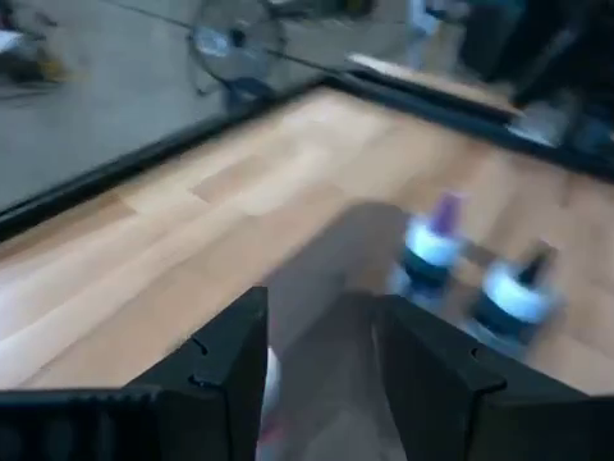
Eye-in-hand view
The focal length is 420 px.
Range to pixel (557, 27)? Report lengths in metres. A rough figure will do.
Roughly 0.33 metres.
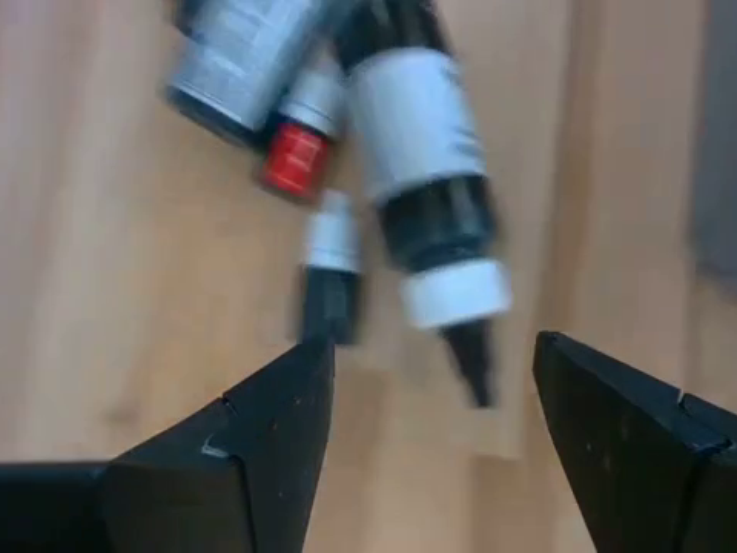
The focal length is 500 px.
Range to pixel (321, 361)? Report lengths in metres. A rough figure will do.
Roughly 0.09 metres.
